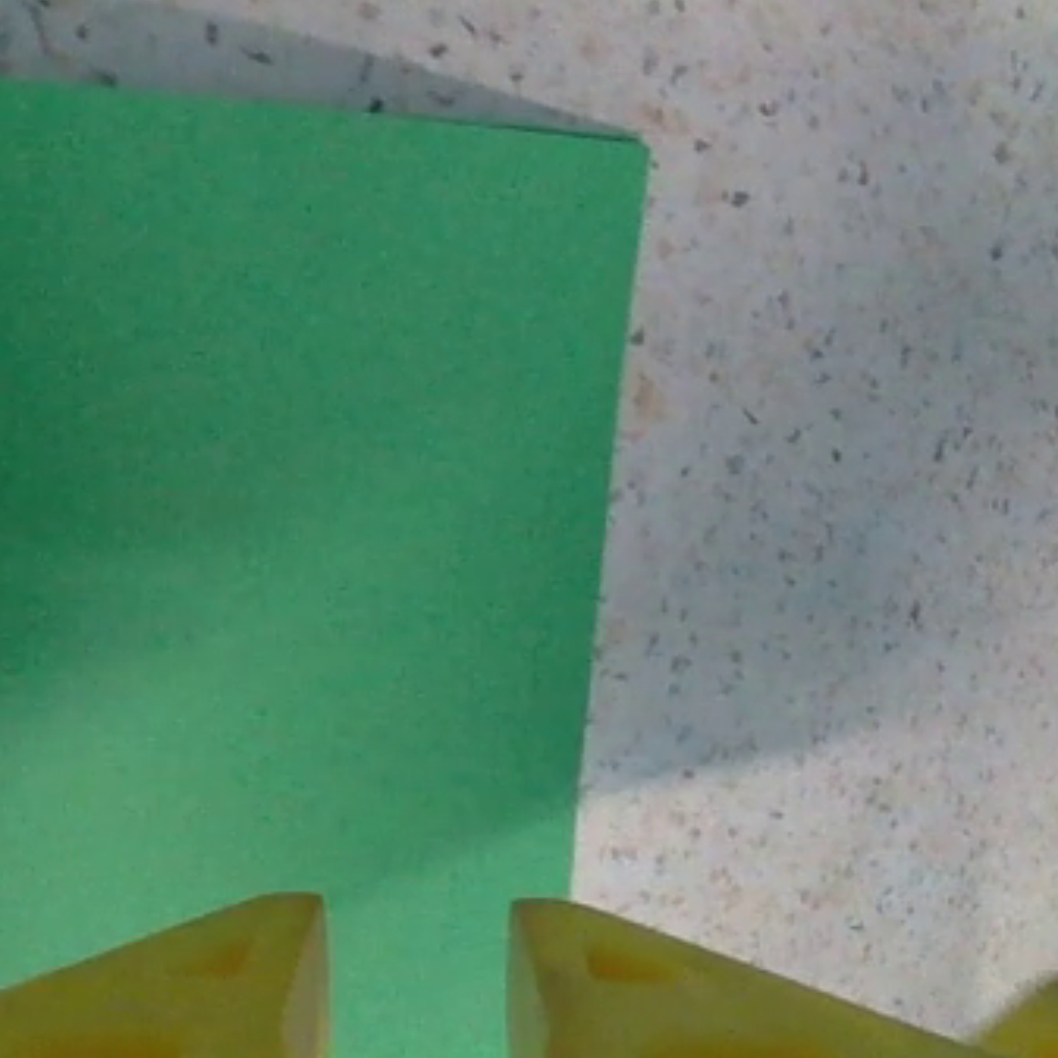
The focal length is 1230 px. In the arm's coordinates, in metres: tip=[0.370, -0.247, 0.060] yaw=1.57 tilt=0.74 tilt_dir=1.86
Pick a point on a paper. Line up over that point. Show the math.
Paper: pixel (246, 550)
Going straight down, the gripper lands at: (121, 746)
Gap right in the image ≈ 0.015 m
Gap up in the image ≈ 0.018 m
Image right, in the arm's axes = (cos(yaw), sin(yaw)) = (cos(1.57), sin(1.57)) = (0.001, 1.000)
Image up, in the arm's axes = (-sin(yaw), cos(yaw)) = (-1.000, 0.001)
Move = gap right × image right + gap up × image up = 0.015 × (0.001, 1.000) + 0.018 × (-1.000, 0.001) = (-0.018, 0.015) m
Goal = tip + move = (0.370, -0.247) + (-0.018, 0.015) = (0.352, -0.232) m
Distance to move = √((-0.018)² + 0.015²) = 0.023 m
Already lined up (within 0.02 m)? 0.023 ≥ 0.02, so no
